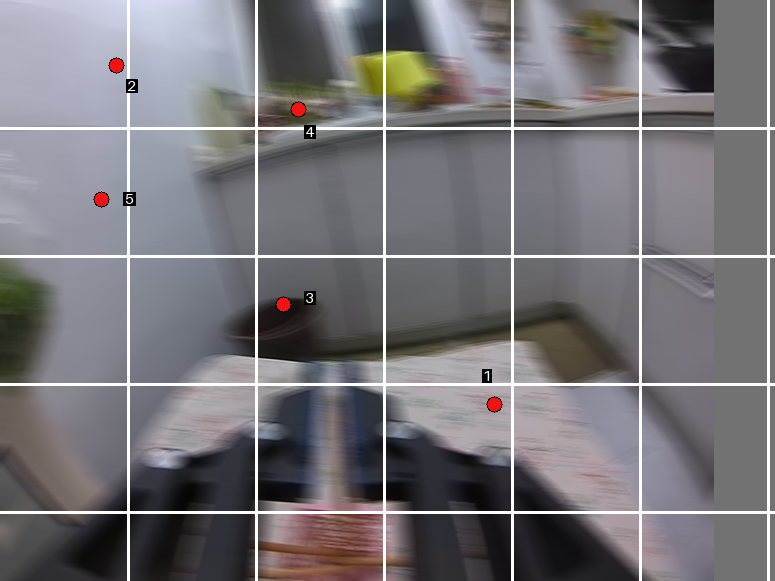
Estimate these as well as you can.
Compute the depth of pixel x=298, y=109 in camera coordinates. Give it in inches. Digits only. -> 52.7
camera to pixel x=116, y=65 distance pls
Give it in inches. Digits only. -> 18.2
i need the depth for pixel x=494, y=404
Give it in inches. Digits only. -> 16.0
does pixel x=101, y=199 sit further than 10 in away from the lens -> yes
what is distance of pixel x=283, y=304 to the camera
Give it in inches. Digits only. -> 38.8
